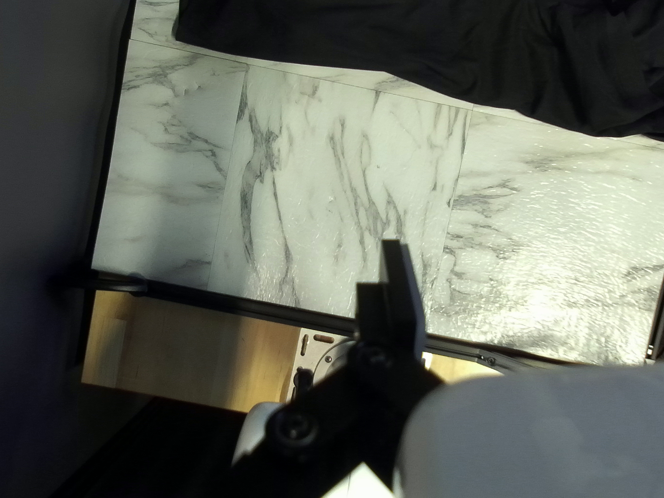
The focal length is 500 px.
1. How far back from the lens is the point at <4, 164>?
It's 51.3 cm away.
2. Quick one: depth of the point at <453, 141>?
Estimated at 67.3 cm.
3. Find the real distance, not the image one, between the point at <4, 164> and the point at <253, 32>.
roughly 33.3 cm
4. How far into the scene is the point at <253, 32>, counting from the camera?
Roughly 65.2 cm.
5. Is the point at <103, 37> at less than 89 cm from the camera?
Yep
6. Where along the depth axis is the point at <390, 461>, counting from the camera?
That's 10.2 cm.
